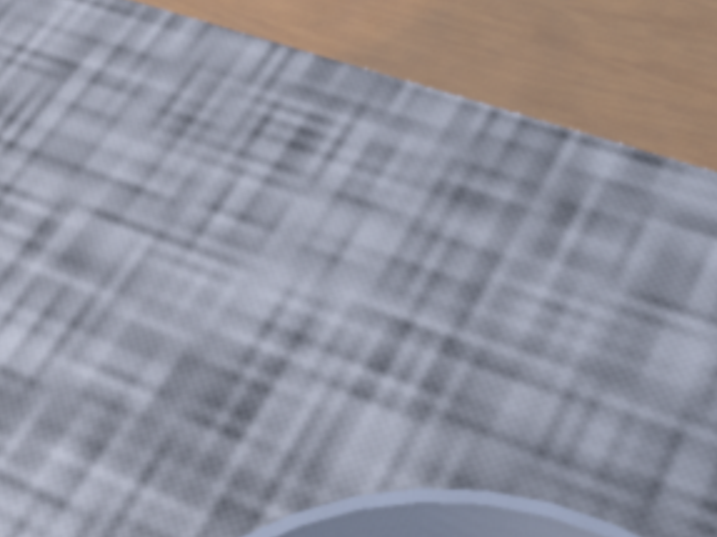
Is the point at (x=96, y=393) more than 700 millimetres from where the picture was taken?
No.
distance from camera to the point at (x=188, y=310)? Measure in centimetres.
36.3
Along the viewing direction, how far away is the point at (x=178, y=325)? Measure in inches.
14.2
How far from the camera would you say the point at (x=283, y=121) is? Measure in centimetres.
40.1
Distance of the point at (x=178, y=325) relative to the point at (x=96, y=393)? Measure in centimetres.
2.7
